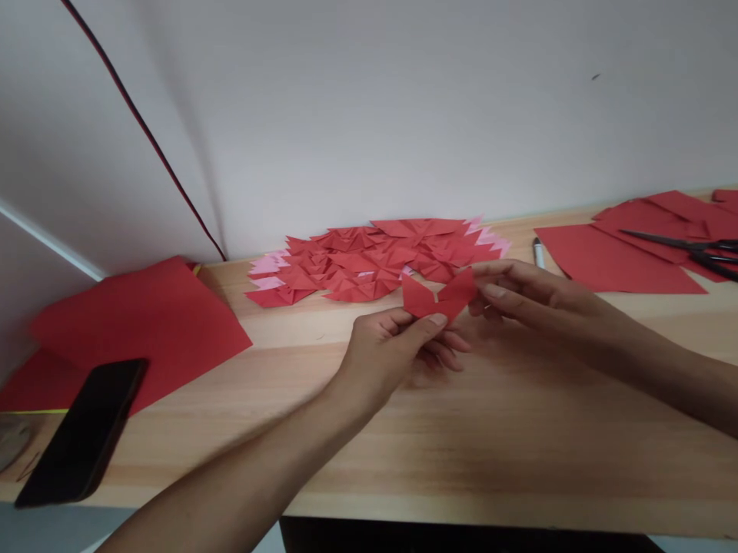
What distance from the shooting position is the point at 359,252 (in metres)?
0.355

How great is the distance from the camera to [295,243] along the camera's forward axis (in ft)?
1.260

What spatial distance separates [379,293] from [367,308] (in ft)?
0.098

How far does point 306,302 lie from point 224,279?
18.1cm

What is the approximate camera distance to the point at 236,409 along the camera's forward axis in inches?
9.54

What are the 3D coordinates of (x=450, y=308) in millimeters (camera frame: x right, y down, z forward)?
(70, 38, 227)

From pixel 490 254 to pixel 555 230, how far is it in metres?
0.115

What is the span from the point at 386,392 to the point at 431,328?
0.073 meters

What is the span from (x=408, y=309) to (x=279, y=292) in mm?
199

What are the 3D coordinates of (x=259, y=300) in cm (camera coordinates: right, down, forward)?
(-16.1, 4.7, 33.9)

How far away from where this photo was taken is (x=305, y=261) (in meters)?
0.362

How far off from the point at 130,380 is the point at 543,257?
556 millimetres

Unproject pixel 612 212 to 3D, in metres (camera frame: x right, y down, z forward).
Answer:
(0.333, -0.118, 0.387)

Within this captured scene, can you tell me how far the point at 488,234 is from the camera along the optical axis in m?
0.376

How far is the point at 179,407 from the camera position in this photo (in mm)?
248

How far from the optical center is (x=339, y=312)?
31.6 centimetres

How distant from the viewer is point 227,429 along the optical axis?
227 millimetres

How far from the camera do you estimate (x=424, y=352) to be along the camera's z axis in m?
0.238
